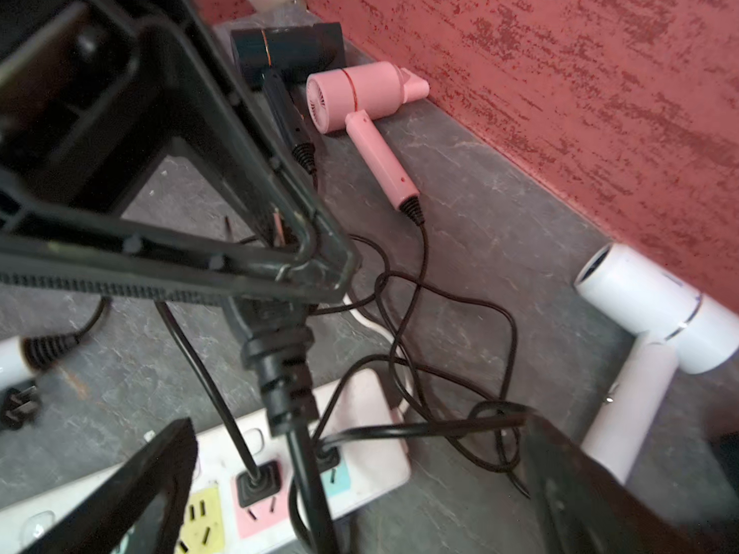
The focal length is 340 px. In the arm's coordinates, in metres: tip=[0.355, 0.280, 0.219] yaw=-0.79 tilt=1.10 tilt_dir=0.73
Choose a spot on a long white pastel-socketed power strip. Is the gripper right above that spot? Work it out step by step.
Long white pastel-socketed power strip: at (377, 468)
Spot straight below the gripper: (336, 484)
Gap right in the picture ≈ 0.029 m
Gap up in the picture ≈ 0.009 m
Picture right, in the arm's axes = (cos(yaw), sin(yaw)) = (cos(-0.79), sin(-0.79)) = (0.704, -0.710)
Picture up, in the arm's axes = (-sin(yaw), cos(yaw)) = (0.710, 0.704)
Move = gap right * picture right + gap up * picture up = 0.029 * (0.704, -0.710) + 0.009 * (0.710, 0.704) = (0.027, -0.014) m
New position = tip + move = (0.355, 0.280) + (0.027, -0.014) = (0.382, 0.266) m
Distance to move = sqrt(0.027^2 + (-0.014)^2) = 0.030 m
Lined up (within 0.02 m)? 0.030 >= 0.02, so no
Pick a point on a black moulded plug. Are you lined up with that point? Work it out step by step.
Black moulded plug: at (279, 371)
Spot straight below the gripper: (336, 484)
Gap right in the picture ≈ -0.021 m
Gap up in the picture ≈ 0.008 m
Picture right, in the arm's axes = (cos(yaw), sin(yaw)) = (cos(-0.79), sin(-0.79)) = (0.704, -0.710)
Picture up, in the arm's axes = (-sin(yaw), cos(yaw)) = (0.710, 0.704)
Move = gap right * picture right + gap up * picture up = -0.021 * (0.704, -0.710) + 0.008 * (0.710, 0.704) = (-0.009, 0.021) m
New position = tip + move = (0.355, 0.280) + (-0.009, 0.021) = (0.346, 0.301) m
Distance to move = sqrt((-0.009)^2 + 0.021^2) = 0.023 m
Lined up (within 0.02 m)? 0.023 >= 0.02, so no
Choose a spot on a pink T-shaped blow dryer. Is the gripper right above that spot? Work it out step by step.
Pink T-shaped blow dryer: at (363, 90)
Spot straight below the gripper: (336, 484)
Gap right in the picture ≈ 0.013 m
Gap up in the picture ≈ 0.380 m
Picture right, in the arm's axes = (cos(yaw), sin(yaw)) = (cos(-0.79), sin(-0.79)) = (0.704, -0.710)
Picture up, in the arm's axes = (-sin(yaw), cos(yaw)) = (0.710, 0.704)
Move = gap right * picture right + gap up * picture up = 0.013 * (0.704, -0.710) + 0.380 * (0.710, 0.704) = (0.279, 0.258) m
New position = tip + move = (0.355, 0.280) + (0.279, 0.258) = (0.634, 0.538) m
Distance to move = sqrt(0.279^2 + 0.258^2) = 0.380 m
Lined up (within 0.02 m)? 0.380 >= 0.02, so no
